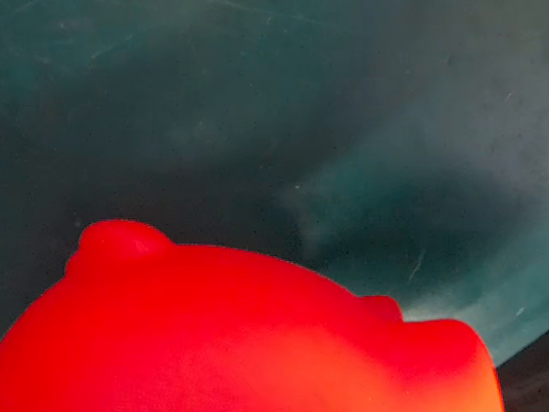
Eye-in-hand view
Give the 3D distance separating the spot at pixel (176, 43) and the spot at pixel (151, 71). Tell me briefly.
Roughly 1.0 centimeters in a straight line.
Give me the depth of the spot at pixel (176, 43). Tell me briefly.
15.1 centimeters, roughly.
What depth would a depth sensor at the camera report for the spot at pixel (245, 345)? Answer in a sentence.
It's 9.3 centimeters away.
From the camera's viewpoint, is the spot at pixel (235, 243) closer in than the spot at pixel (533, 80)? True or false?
True.
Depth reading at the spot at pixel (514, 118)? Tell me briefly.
20.6 centimeters from the camera.
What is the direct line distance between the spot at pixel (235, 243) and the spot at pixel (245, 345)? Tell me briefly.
Roughly 7.8 centimeters in a straight line.
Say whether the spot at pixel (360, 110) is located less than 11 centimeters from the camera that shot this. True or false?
False.
